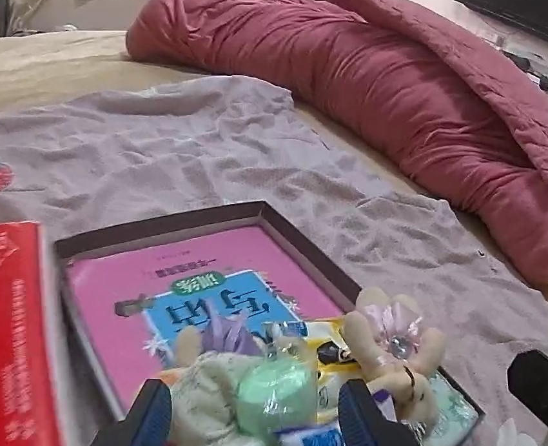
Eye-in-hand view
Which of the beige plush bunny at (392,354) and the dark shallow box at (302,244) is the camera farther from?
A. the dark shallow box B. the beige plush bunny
A

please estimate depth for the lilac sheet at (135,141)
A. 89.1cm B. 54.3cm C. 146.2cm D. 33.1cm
B

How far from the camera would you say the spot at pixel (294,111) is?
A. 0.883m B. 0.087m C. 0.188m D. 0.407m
A

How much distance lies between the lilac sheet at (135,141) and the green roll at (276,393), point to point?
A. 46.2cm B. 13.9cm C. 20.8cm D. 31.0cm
A

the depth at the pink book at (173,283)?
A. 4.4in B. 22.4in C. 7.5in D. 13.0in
D

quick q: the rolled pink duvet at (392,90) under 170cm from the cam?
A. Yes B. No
A

